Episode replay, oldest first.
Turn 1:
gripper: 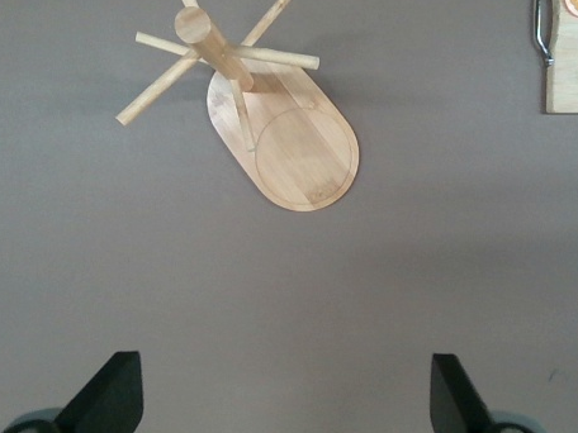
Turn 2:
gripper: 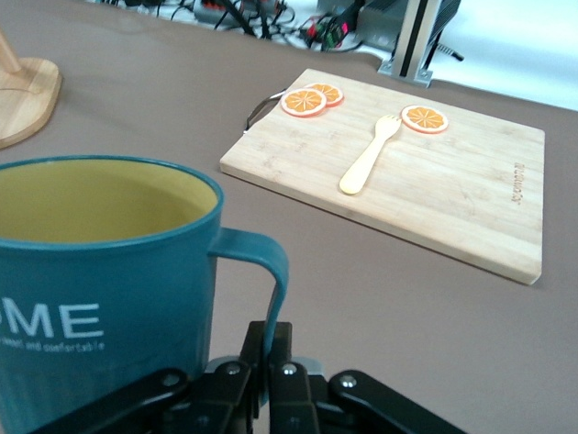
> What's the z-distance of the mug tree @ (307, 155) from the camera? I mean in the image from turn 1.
It's about 61.1 centimetres away.
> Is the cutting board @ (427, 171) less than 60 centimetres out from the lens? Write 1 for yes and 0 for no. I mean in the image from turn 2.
1
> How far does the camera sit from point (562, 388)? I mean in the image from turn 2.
The camera is 26.0 centimetres from point (562, 388).
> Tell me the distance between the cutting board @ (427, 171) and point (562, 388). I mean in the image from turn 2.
22.5 centimetres
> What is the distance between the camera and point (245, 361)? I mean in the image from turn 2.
It's roughly 12.7 centimetres from the lens.
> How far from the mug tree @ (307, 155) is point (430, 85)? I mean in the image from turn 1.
~17.9 centimetres
